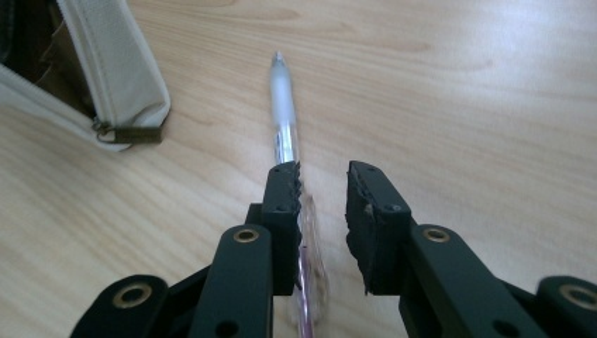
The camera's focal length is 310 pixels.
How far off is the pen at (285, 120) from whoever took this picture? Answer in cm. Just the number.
15.5
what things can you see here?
a pen, an open off-white zip pouch, a wooden tabletop and the black jaws of a gripper.
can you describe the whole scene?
a pair of black gripper jaws reaches in from the bottom, open above a light wood-grain surface. a pen with a pale, whitish top end and a clear, pinkish lower part lies pointing away from the camera, partly hidden by the left jaw. in the top left corner there's an off-white pouch with its zip open and a brownish inside.
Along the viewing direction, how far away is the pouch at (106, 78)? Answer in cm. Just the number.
12.9
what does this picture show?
a black gripper is held over a pen lying on a light wooden table, with an open zip pouch off to the left.
